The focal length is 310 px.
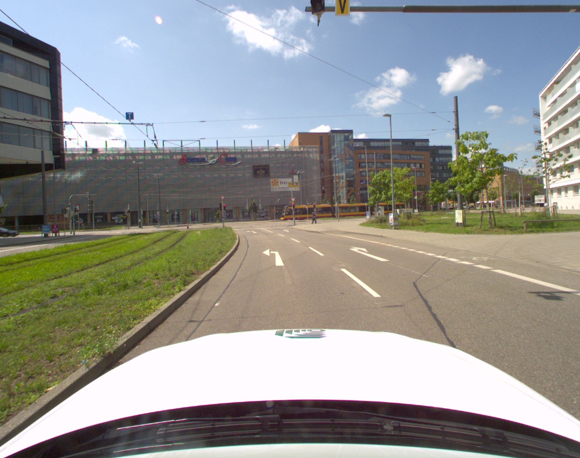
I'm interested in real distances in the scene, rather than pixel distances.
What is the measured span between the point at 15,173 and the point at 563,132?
74.3 m

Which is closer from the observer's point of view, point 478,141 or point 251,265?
point 251,265

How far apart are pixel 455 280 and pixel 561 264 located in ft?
12.0

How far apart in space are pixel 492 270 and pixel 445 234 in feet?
35.0

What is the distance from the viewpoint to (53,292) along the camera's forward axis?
6.36m

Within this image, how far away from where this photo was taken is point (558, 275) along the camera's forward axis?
275 inches

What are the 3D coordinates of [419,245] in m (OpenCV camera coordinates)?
(5.94, 0.72, 14.04)

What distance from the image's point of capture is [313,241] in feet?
59.2

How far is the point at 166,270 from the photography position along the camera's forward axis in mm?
8473

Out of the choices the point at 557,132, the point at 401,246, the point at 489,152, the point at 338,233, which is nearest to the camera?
the point at 401,246

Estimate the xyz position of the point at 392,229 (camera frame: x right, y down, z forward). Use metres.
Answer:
(7.92, -0.03, 23.69)

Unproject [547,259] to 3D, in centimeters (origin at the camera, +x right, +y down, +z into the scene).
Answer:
(737, 84, 873)

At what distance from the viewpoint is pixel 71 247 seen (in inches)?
717

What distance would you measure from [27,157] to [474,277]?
43073mm

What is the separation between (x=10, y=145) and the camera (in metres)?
32.5

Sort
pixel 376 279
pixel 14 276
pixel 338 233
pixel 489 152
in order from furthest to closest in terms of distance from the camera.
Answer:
1. pixel 338 233
2. pixel 489 152
3. pixel 14 276
4. pixel 376 279

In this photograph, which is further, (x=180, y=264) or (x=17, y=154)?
(x=17, y=154)

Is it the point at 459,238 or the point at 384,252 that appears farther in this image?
the point at 459,238

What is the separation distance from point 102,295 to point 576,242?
48.0ft

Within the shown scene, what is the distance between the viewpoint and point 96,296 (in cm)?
607

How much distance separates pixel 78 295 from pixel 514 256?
38.6ft

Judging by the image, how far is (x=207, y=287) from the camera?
22.4ft

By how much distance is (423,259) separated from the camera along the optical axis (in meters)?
9.82
